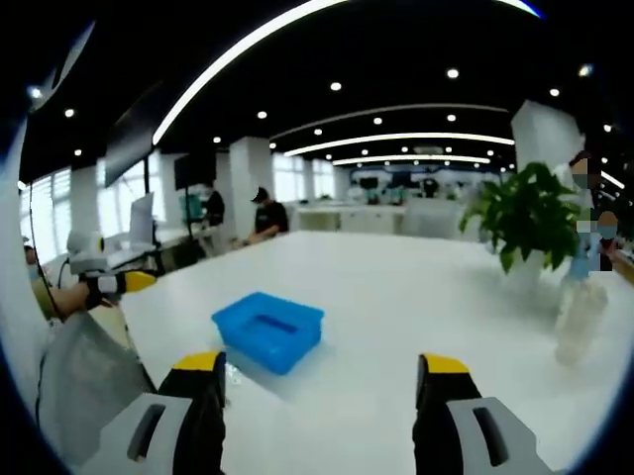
Operator: In terms of depth, which comes first from the camera: the spot at <366, 225> or the spot at <289, 355>?
Robot: the spot at <289, 355>
Operator: Distance to the spot at <416, 285> exceeds distance to the spot at <347, 334> by how much? Answer in cm.
Robot: about 16.2 cm
Operator: what depth is the spot at <338, 357> at
Answer in cm.
Robot: about 29.5 cm
Operator: Tell me how far into the scene the spot at <437, 278> sits, measured from the camera. Answer in cm.
Robot: about 53.4 cm
Operator: How far is the spot at <319, 179> from where the picture was taken? Answer in cm.
Robot: about 577.6 cm
Operator: Say how far the spot at <289, 355> is from the spot at <319, 179>. Answer in cm.
Robot: about 595.1 cm
Operator: What's the straight distance from the spot at <347, 334> over to the spot at <437, 278>? Answer in cm.
Robot: about 35.1 cm
